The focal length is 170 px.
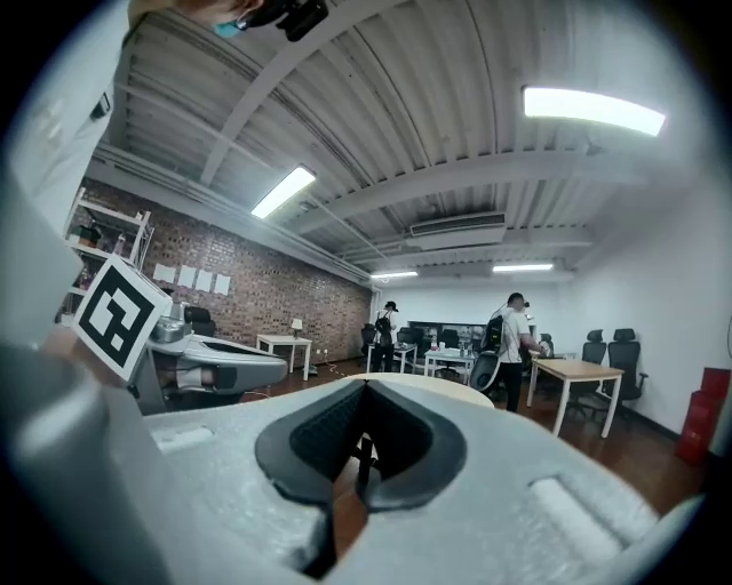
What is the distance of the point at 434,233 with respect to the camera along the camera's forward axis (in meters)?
2.58

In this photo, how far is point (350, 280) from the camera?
4902 millimetres

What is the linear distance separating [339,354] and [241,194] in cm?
420.2

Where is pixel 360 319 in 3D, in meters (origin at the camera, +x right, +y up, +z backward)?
(-0.274, -0.818, -5.398)

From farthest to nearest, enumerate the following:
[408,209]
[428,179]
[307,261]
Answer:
[307,261] > [408,209] > [428,179]

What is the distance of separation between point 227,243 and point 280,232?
916 millimetres

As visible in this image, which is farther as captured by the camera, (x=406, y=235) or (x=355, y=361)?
(x=355, y=361)

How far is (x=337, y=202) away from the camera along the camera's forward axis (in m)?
2.42

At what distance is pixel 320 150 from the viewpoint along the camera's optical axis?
159.8 centimetres

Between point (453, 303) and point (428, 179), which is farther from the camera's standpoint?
point (453, 303)

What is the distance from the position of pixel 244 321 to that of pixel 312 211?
220.3cm

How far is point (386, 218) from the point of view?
2867 mm

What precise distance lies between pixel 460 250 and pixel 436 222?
99.0 cm

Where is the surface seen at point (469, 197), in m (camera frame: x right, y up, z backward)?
(1.423, 1.378, -2.063)

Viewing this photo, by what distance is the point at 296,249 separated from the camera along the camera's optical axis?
3.35 meters

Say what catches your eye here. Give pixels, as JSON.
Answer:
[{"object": "worktop", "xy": [440, 390]}]

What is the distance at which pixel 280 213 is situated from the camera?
280.3cm

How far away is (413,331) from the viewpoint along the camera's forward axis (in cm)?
486.4
